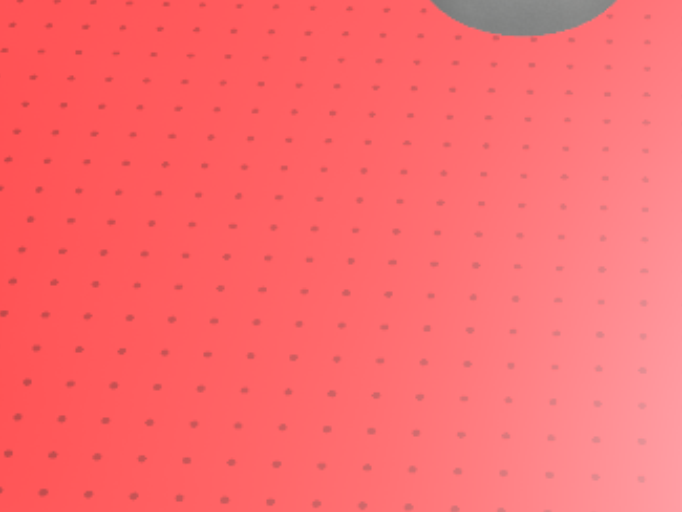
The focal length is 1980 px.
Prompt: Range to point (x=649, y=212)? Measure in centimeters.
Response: about 49.4 cm

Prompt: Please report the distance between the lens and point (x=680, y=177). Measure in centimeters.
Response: about 50.1 cm

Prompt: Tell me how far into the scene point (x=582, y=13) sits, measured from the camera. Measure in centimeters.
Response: about 53.9 cm

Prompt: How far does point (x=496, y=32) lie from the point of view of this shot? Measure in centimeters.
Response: about 54.1 cm

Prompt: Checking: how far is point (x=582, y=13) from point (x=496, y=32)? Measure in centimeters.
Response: about 2.4 cm

